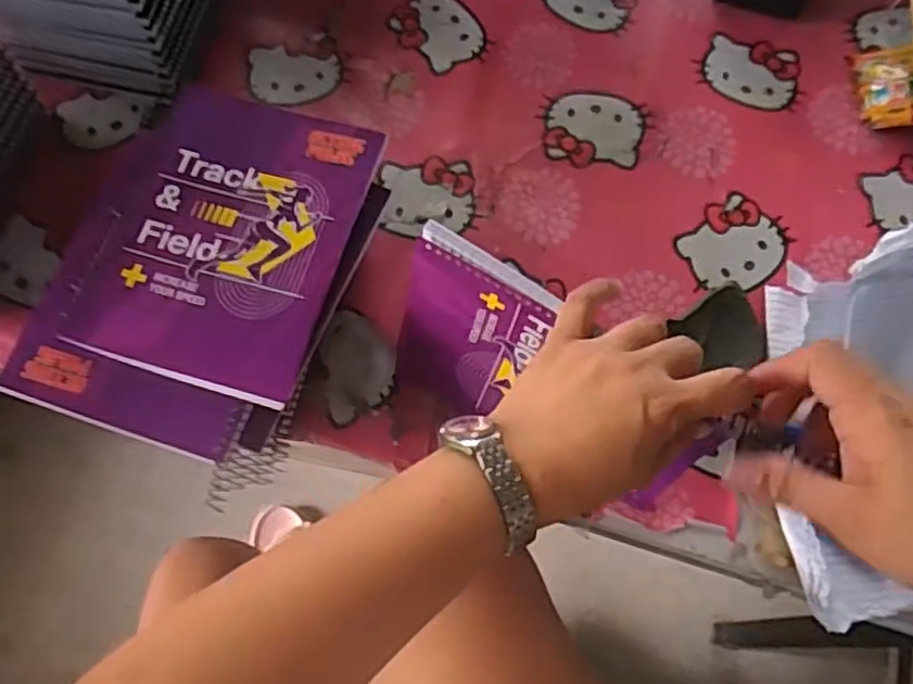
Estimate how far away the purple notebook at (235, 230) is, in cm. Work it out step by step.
Edge pixels: (268, 105), (165, 377)
Real span: about 19.0 cm
Span in the image = sqrt((268 - 165)^2 + (377 - 105)^2) = 291 px
Focal length: about 730 px
Distance from the camera = focal length * real span / span in the image = 730 * 19.0 / 291 = 47.7 cm
